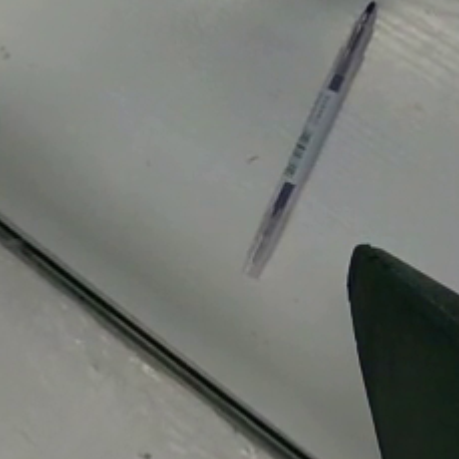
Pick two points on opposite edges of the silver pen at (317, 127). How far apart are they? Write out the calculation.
Physical size ≈ 14.6 cm
Edges: (250, 276), (374, 2)
Apparent size = √((374 - 250)² + (276 - 2)²) = 301 px
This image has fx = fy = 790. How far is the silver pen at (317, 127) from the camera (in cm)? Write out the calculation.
Depth = focal length · physical size / apparent size = 790 · 14.6 / 301 = 38.3 cm
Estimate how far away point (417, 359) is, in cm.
10.9
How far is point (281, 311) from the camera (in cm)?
39.1
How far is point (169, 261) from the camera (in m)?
0.418
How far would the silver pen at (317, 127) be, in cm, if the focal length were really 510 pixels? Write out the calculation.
Depth = focal length · physical size / apparent size = 510 · 14.6 / 301 = 24.7 cm
